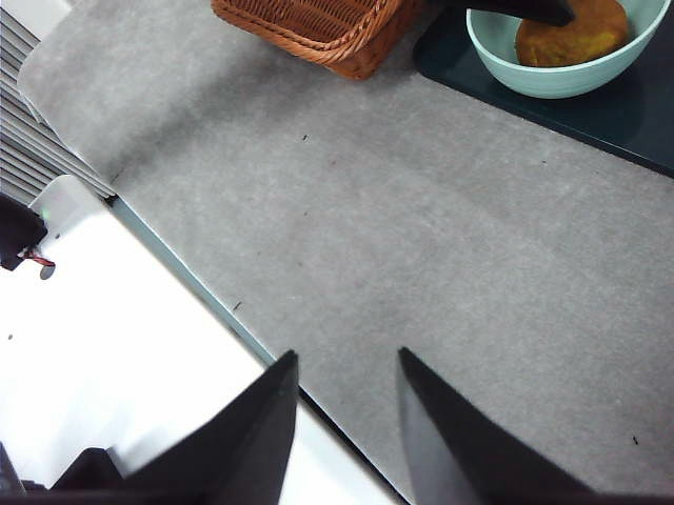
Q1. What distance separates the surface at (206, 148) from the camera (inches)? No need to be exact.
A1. 18in

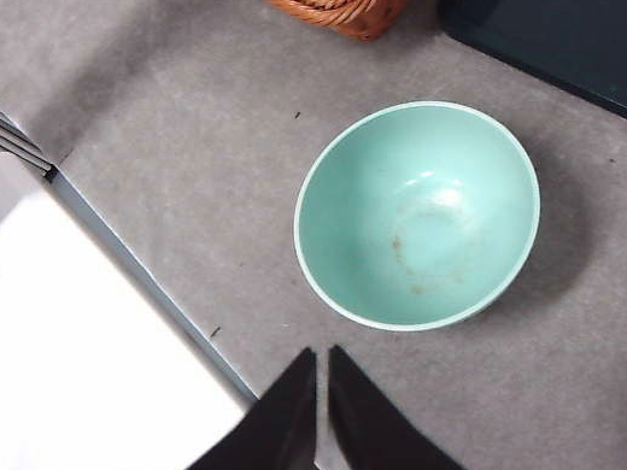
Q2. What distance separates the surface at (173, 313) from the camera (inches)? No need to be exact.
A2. 14in

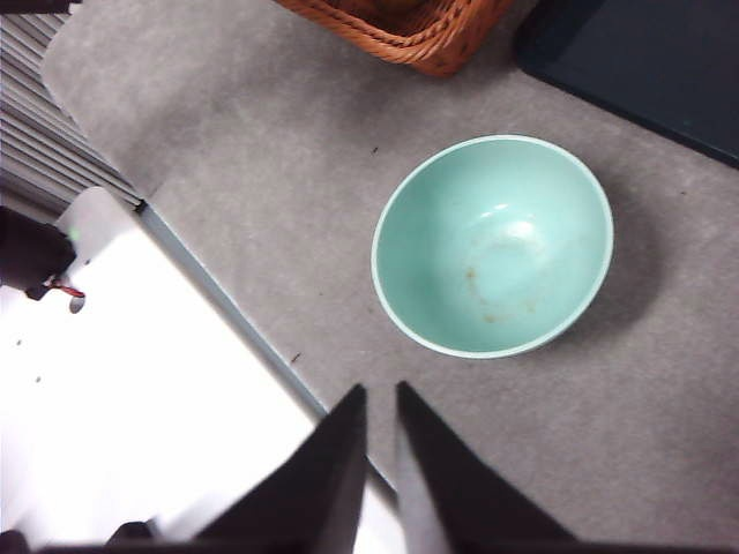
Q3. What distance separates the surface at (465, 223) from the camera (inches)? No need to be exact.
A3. 12in

